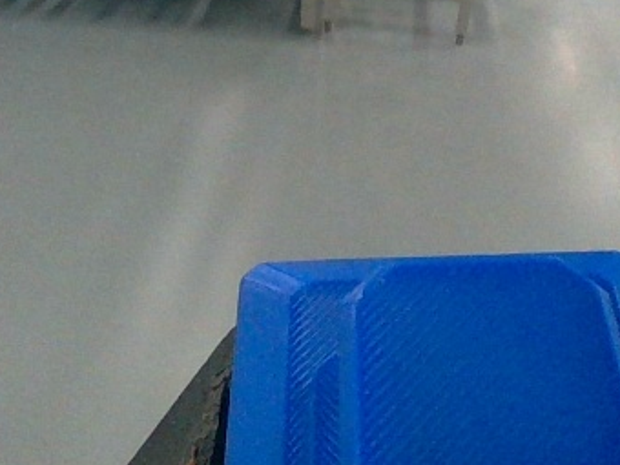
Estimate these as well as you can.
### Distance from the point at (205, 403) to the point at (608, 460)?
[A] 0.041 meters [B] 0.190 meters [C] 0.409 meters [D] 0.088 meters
[A]

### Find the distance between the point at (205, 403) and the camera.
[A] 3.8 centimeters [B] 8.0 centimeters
[B]

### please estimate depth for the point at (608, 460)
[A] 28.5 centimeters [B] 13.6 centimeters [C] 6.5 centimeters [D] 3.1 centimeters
[C]

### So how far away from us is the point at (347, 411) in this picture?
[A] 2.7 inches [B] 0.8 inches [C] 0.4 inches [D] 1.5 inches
[A]

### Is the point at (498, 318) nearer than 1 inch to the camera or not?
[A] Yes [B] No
[B]

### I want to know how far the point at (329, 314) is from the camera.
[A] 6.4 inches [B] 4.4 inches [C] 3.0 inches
[C]

